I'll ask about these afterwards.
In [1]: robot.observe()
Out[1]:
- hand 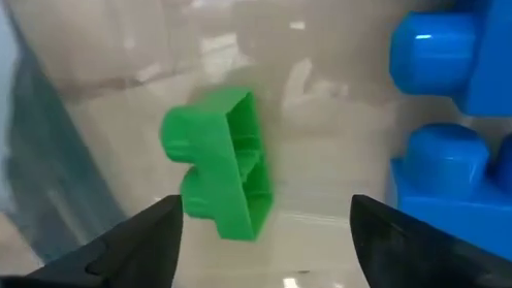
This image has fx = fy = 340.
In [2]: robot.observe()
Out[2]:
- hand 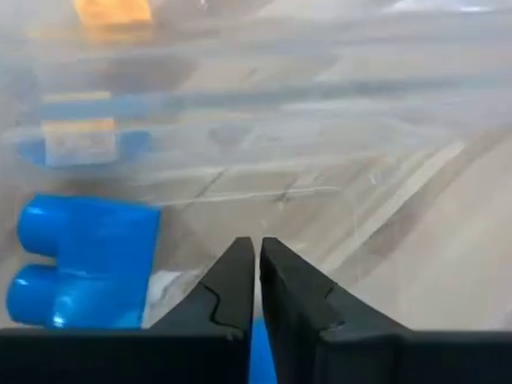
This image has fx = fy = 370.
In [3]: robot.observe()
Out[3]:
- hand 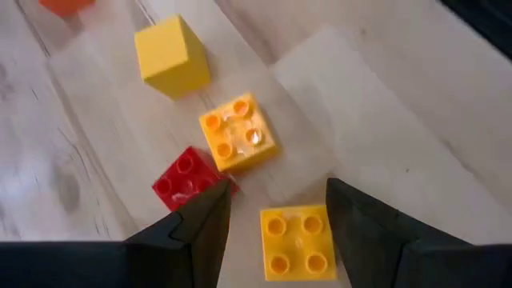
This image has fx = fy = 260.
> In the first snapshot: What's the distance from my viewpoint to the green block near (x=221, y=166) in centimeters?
From the look of it, the green block near (x=221, y=166) is 12.9 centimetres from the camera.
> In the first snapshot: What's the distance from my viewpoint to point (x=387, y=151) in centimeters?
The range from the camera to point (x=387, y=151) is 15.7 centimetres.
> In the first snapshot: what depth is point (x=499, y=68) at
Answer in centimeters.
The distance between the lens and point (x=499, y=68) is 9.8 centimetres.
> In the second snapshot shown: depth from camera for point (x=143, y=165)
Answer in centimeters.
Seen from the camera, point (x=143, y=165) lies at a depth of 18.6 centimetres.
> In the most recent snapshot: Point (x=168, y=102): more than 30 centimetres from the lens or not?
no
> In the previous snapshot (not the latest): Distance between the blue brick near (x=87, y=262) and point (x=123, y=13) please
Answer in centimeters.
The blue brick near (x=87, y=262) and point (x=123, y=13) are 11.8 centimetres apart.
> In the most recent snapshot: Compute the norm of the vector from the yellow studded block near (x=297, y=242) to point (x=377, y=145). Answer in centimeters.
As the crow flies, the yellow studded block near (x=297, y=242) to point (x=377, y=145) is 6.6 centimetres.
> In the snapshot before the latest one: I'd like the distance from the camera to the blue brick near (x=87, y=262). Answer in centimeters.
The range from the camera to the blue brick near (x=87, y=262) is 14.8 centimetres.
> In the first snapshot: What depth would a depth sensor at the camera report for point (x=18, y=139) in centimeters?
Point (x=18, y=139) has a depth from the camera of 20.6 centimetres.
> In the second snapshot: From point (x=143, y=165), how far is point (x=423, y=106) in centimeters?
Going straight from point (x=143, y=165) to point (x=423, y=106) covers 16.1 centimetres.
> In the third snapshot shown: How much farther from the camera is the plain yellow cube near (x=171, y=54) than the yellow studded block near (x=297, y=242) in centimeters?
The extra depth of the plain yellow cube near (x=171, y=54) over the yellow studded block near (x=297, y=242) is 2.3 centimetres.
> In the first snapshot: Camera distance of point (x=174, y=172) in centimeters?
The distance between the lens and point (x=174, y=172) is 19.1 centimetres.
